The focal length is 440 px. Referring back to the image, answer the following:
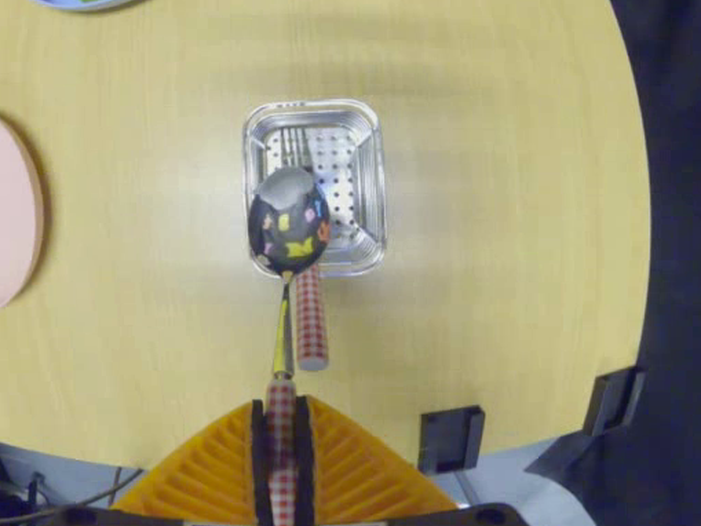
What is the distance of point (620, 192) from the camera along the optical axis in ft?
1.147

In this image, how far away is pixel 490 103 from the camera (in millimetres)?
326

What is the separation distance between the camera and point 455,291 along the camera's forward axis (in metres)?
0.351

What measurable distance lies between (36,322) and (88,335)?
0.194 ft

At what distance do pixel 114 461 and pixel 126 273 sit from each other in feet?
0.805

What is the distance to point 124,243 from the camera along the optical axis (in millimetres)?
328

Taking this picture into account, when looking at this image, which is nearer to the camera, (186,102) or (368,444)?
(368,444)

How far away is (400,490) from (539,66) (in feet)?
1.230

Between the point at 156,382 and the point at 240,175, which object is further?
the point at 156,382

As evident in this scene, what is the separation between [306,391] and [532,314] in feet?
0.670

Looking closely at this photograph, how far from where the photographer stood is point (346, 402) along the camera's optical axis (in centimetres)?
36.0

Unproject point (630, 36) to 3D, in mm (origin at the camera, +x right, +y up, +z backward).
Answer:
(304, 248, -329)

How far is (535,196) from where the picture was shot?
1.124 ft

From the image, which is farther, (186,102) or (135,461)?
(135,461)

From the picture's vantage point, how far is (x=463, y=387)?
1.209 feet

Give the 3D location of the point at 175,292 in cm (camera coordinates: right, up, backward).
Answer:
(-14.0, -3.0, -33.9)

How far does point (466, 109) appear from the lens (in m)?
0.326

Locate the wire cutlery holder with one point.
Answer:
(350, 194)
